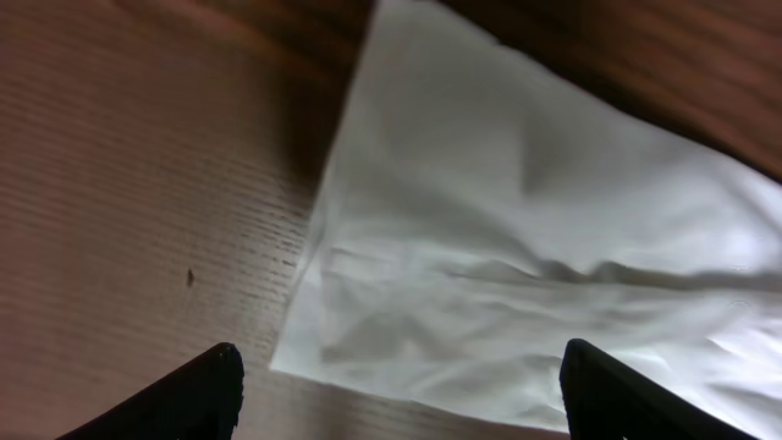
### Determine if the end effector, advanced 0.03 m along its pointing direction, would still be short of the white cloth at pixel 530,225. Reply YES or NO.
YES

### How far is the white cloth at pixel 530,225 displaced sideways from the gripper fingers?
right by 5.7 cm

